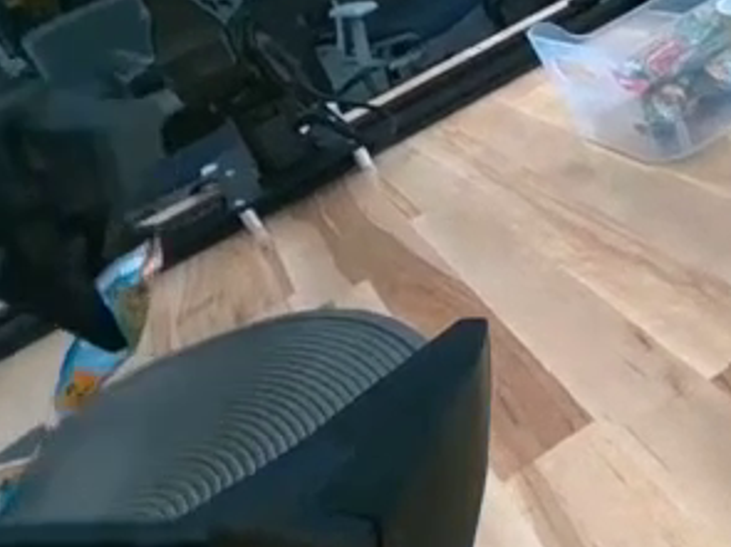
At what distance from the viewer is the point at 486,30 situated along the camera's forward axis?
343.9 cm

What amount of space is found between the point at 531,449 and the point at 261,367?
0.202 m

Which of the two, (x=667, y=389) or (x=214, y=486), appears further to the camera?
(x=214, y=486)

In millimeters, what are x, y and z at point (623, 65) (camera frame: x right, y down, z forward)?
(153, -124, 456)

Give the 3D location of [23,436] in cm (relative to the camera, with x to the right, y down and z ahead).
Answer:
(-20.8, 10.1, 57.4)

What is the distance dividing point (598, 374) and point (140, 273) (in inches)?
10.75

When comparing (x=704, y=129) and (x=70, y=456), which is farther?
(x=70, y=456)

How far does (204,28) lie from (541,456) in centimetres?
46.2

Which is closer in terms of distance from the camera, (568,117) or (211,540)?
(211,540)

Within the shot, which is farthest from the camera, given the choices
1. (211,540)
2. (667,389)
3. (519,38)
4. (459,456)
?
(519,38)

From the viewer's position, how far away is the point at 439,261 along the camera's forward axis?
0.496 m

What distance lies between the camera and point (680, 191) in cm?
42.2

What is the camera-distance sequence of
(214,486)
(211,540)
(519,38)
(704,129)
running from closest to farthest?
(211,540) → (214,486) → (704,129) → (519,38)

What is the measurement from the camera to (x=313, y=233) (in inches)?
25.01

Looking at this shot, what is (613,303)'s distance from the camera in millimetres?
369

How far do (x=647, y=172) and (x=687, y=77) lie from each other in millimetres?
62

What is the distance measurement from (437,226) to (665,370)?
24.8 centimetres

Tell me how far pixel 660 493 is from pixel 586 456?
0.037 m

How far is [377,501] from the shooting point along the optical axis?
0.064 meters

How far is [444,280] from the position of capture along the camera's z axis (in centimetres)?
47.1

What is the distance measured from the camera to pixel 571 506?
0.930 feet

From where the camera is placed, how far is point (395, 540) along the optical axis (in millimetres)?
65

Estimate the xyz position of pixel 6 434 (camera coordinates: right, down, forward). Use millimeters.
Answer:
(-224, 101, 589)
